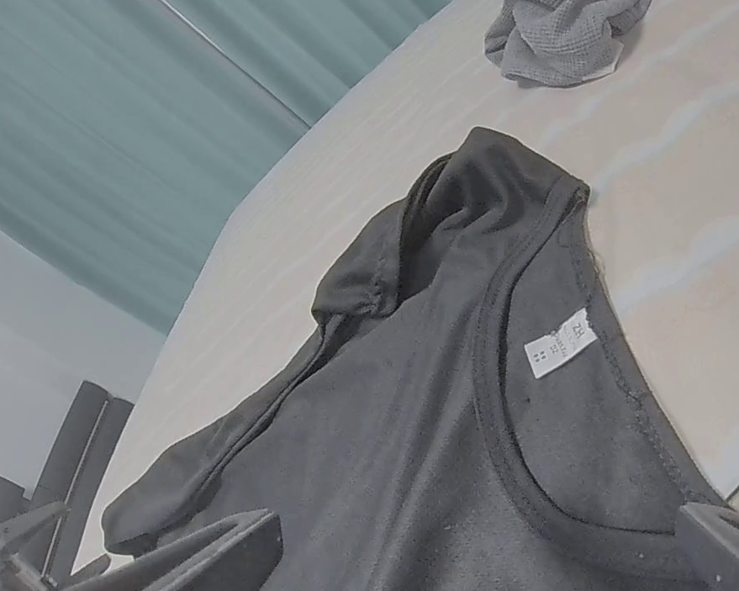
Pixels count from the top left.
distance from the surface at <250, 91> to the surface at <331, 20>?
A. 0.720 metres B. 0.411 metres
B. 0.411 metres
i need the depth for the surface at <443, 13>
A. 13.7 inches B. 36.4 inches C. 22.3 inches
B. 36.4 inches
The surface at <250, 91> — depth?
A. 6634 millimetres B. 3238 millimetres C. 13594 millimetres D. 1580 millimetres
D. 1580 millimetres
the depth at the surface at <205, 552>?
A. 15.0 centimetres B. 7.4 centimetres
B. 7.4 centimetres
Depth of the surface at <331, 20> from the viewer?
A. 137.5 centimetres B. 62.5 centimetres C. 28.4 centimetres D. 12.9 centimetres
A. 137.5 centimetres
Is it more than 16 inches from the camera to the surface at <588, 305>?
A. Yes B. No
B. No
